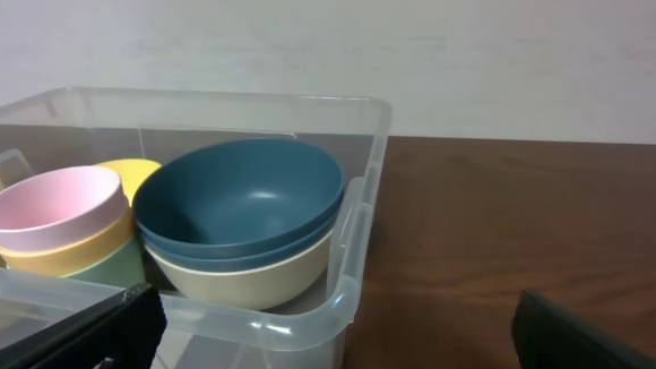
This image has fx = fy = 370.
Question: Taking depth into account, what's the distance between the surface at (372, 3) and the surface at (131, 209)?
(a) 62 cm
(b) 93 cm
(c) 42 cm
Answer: c

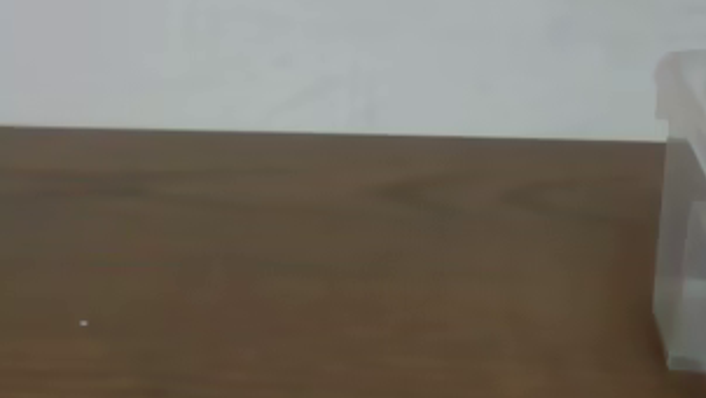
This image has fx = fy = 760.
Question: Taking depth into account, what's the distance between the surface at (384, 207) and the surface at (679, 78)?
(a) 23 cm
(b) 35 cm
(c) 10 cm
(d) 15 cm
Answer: a

